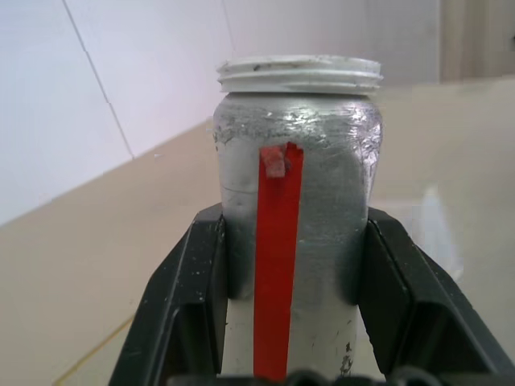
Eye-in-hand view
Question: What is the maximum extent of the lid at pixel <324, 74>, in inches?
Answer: 1.4 in.

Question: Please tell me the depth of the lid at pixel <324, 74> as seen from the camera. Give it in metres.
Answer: 0.065 m.

